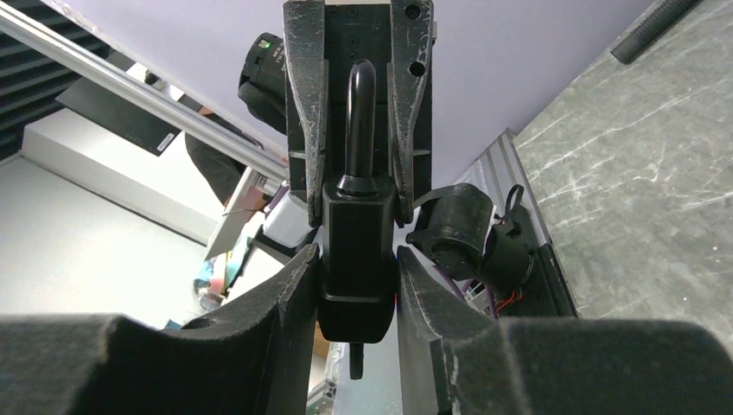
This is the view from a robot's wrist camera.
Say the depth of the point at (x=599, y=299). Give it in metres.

Approximately 0.343 m.

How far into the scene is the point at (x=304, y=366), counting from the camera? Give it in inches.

Roughly 4.5 in from the viewpoint.

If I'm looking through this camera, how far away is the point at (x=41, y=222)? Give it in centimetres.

I'd say 265.2 cm.

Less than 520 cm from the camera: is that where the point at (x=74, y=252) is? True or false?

true

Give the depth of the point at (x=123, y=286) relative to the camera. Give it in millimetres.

Its depth is about 2661 mm.

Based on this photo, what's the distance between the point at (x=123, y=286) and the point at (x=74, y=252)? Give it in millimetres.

Approximately 410 mm.

